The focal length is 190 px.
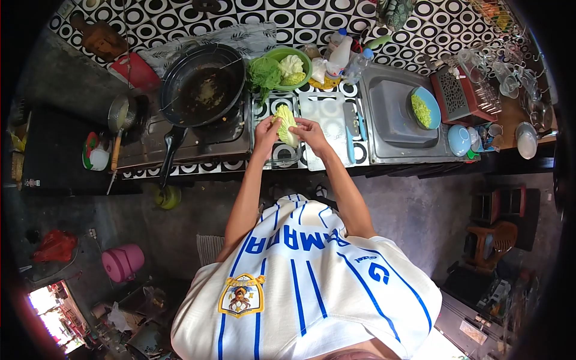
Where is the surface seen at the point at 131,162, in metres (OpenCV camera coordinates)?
(-0.689, -0.054, 0.599)

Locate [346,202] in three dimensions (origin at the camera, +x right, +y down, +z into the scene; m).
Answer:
(0.160, 0.075, 0.475)

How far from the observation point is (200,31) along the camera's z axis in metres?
0.473

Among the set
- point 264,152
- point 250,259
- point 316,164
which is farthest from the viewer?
point 316,164

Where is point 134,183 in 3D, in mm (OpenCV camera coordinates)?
(-1505, 86, 1354)

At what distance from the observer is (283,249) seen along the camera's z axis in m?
0.294

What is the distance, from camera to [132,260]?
4.346 feet

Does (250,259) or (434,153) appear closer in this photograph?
(250,259)

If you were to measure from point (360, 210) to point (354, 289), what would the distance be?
0.289 meters

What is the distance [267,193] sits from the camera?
1.533m

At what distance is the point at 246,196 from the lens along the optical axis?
0.468 m

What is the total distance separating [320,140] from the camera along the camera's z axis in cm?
52.8

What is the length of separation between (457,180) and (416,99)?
6.398ft

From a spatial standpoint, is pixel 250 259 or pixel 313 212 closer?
pixel 250 259

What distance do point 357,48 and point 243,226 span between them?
75.1cm

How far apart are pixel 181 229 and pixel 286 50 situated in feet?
5.259

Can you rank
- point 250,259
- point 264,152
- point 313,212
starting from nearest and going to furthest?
point 250,259 → point 313,212 → point 264,152

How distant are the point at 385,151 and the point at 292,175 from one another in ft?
2.877

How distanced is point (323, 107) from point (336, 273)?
2.136ft

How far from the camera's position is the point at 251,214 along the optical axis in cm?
46.9

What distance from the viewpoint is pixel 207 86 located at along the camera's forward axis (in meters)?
0.557

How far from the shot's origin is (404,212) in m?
1.582

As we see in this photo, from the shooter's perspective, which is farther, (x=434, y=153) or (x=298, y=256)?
(x=434, y=153)
